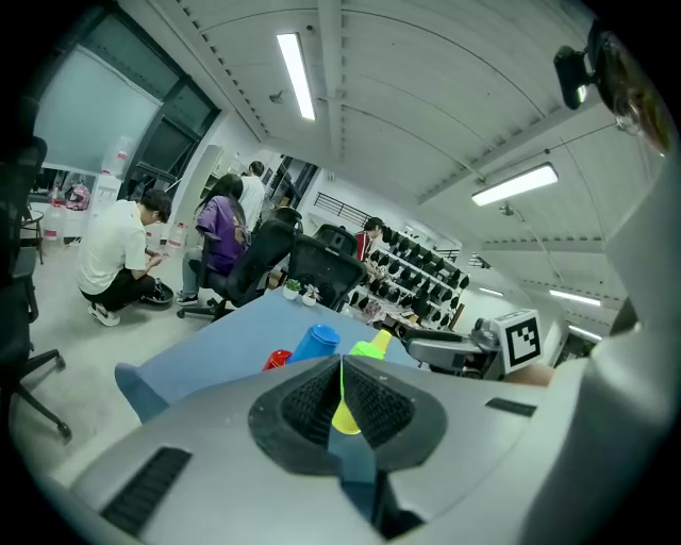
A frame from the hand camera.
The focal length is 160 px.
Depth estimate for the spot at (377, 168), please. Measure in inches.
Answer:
107.9 in
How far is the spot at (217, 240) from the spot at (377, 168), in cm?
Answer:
306.0 cm
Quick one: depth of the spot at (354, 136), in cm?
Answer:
211.7 cm
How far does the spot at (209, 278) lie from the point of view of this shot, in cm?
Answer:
94.9 cm
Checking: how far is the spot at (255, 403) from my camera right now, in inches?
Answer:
2.2 in
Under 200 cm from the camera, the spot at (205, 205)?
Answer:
yes
